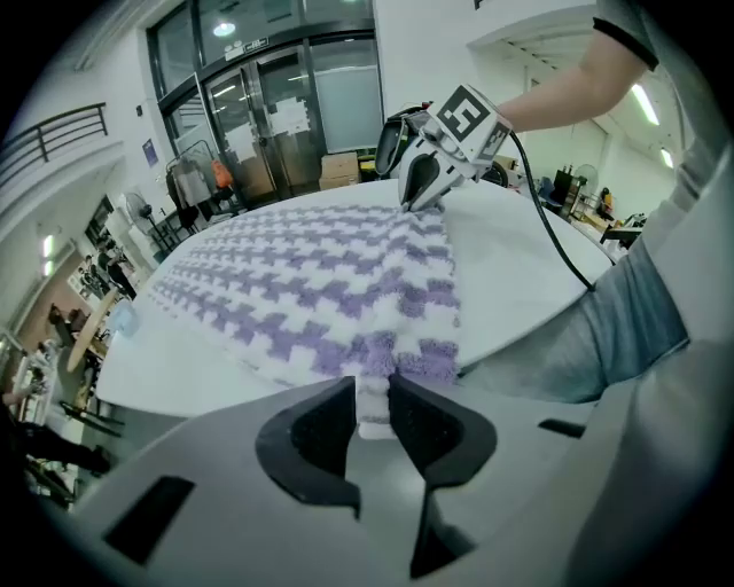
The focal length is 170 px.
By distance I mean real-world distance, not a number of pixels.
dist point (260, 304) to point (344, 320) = 3.3 inches
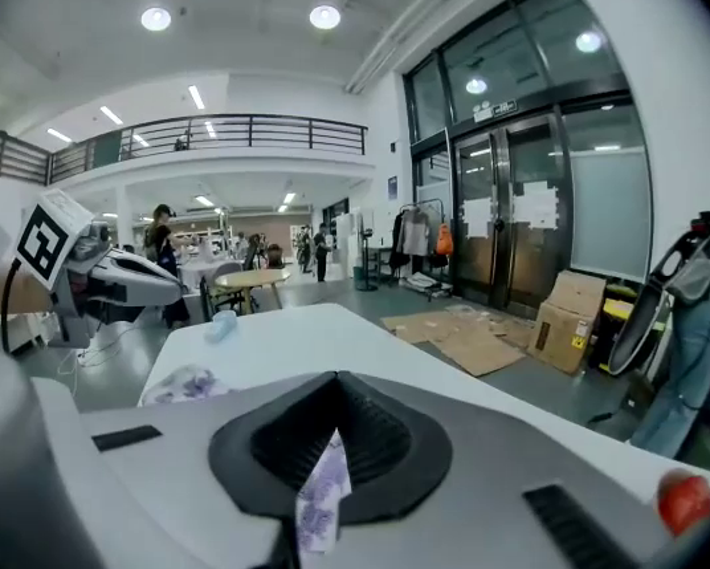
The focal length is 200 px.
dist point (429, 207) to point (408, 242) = 28.3 inches
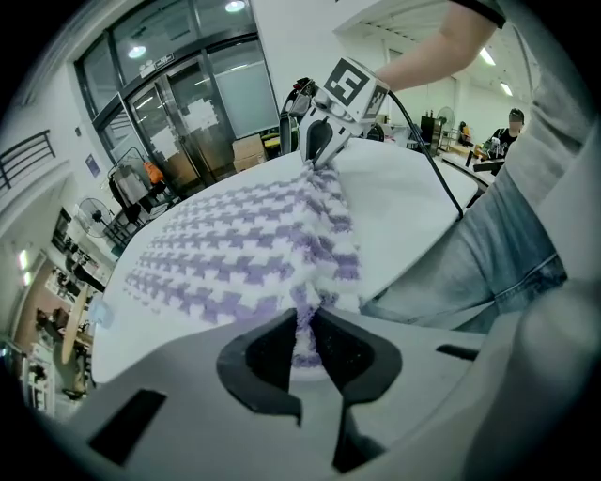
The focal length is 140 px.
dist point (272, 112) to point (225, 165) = 56.3 inches
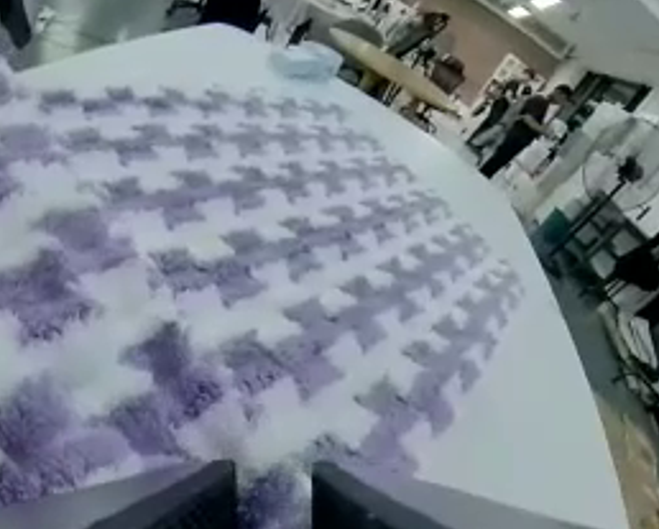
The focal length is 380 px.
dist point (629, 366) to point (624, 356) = 5.2 inches
